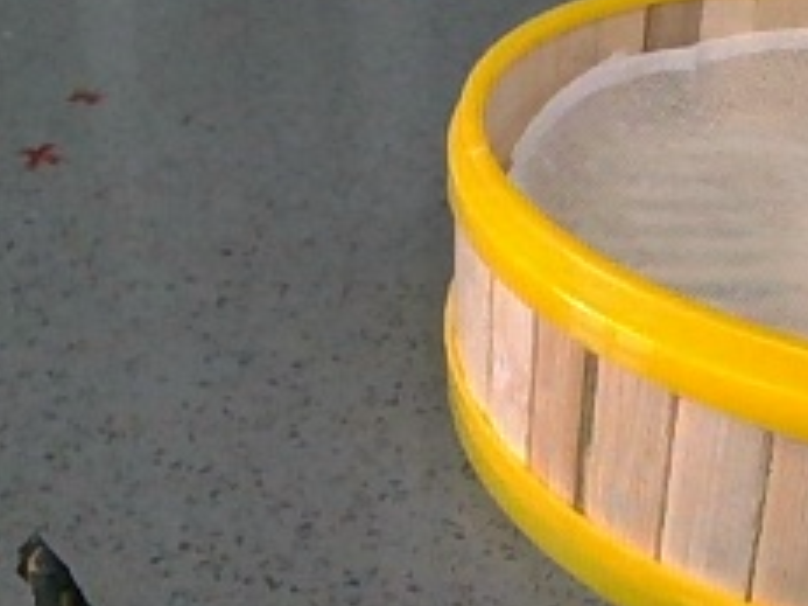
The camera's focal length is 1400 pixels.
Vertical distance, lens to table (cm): 17.6
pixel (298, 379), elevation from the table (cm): 0.0
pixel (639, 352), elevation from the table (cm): 5.7
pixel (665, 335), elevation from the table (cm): 6.2
